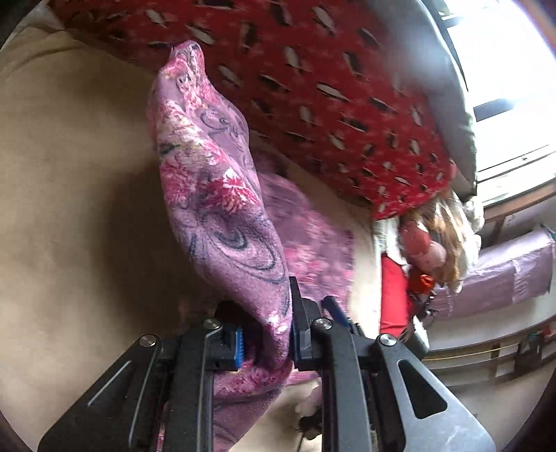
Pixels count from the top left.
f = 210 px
Measured point to point, the surface at (272, 54) and the surface at (237, 381) are 35 centimetres apart.
Along the depth axis, the surface at (272, 54) lies beyond the surface at (316, 398) by 7 centimetres.
Seen from the camera, the surface at (162, 166) lies at a depth of 8 centimetres.
The distance between the camera and the surface at (191, 215) comes out to 8 centimetres.
